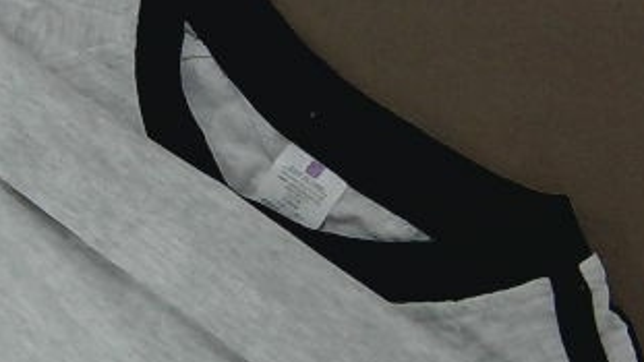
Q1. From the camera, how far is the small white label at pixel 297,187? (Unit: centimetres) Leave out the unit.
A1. 33.4

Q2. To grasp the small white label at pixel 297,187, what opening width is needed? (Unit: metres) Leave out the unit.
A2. 0.025

